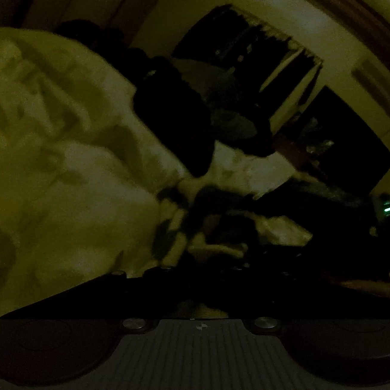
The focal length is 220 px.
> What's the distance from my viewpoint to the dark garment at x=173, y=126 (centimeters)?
The depth is 39.5 cm.
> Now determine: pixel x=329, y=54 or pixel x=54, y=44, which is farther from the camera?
Farther: pixel x=329, y=54
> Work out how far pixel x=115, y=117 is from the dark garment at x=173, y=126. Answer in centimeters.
About 17.1 cm.
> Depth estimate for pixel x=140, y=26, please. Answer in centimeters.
213.1 cm or so.
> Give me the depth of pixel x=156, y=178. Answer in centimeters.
28.6 cm or so.
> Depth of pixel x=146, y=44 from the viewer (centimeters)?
Depth: 217.4 cm.
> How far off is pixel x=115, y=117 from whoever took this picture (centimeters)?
Close to 23.6 cm.
